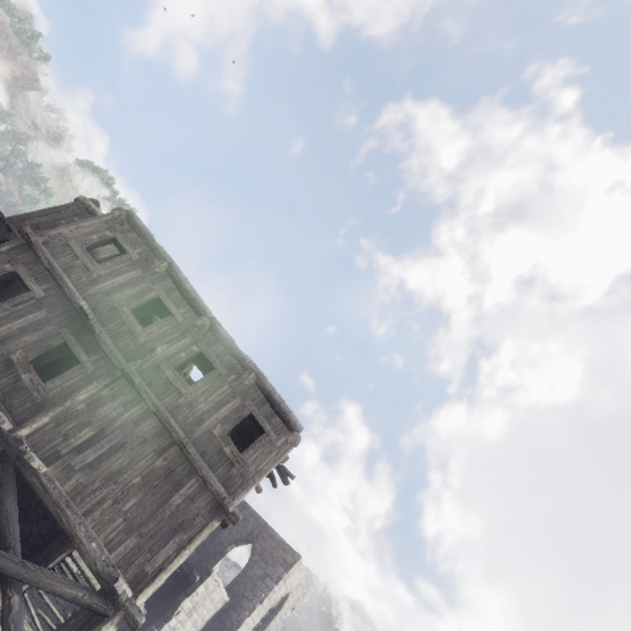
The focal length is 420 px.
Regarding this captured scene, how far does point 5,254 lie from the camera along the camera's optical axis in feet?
37.0

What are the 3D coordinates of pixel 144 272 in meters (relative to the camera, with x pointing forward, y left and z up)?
(12.81, 5.23, 1.30)

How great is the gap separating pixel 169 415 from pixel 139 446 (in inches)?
41.4

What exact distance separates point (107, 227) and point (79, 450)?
656 cm

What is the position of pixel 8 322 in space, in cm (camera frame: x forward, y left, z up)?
(1065, 777, -19)

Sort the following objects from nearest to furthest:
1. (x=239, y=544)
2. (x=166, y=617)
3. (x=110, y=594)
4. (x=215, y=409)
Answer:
(x=110, y=594)
(x=215, y=409)
(x=166, y=617)
(x=239, y=544)

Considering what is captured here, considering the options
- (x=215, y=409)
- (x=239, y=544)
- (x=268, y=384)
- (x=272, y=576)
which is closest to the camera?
(x=215, y=409)

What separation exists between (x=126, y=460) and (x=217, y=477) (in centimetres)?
232

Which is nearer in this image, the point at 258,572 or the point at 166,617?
the point at 166,617

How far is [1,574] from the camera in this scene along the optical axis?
8834mm

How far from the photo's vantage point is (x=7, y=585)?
8.75 m

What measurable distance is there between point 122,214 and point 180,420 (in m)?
6.74

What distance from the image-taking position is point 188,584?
83.8 feet

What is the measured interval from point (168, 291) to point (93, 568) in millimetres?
7251

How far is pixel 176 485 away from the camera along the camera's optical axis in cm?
1071

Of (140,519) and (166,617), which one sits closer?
(140,519)

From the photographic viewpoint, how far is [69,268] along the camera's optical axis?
1188 cm

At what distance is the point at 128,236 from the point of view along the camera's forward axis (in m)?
13.1

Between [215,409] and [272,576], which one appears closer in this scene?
[215,409]

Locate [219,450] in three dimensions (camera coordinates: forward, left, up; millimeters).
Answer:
(11507, 2630, -3674)

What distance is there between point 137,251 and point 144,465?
633 cm

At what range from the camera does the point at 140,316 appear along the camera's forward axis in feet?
47.3

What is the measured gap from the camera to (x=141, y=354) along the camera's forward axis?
1172 cm
